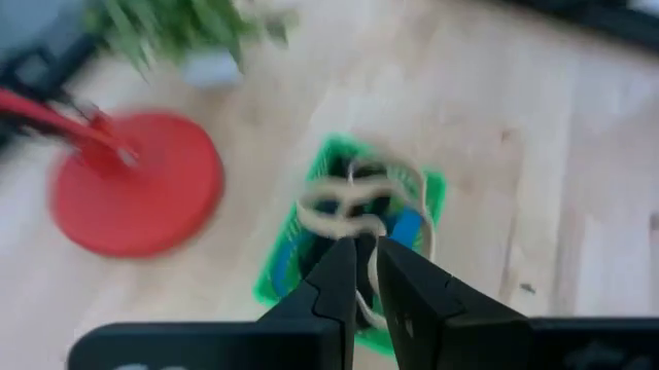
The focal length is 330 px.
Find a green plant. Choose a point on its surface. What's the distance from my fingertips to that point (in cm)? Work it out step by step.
Where the fingertips would meet: pixel (363, 246), depth: about 11.0 cm
Green plant: pixel (166, 29), depth: about 26.0 cm
Ahead = object depth - fingertip depth = 26.0 - 11.0 = 15.0 cm
Right of the fingertips: about -14.1 cm
Down from the fingertips: about -14.5 cm
Distance = sqrt(ahead^2 + right^2 + down^2) = sqrt(15.0^2 + (-14.1)^2 + (-14.5)^2) = 25.2 cm
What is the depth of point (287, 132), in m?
0.358
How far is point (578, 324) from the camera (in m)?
0.035
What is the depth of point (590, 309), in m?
0.306
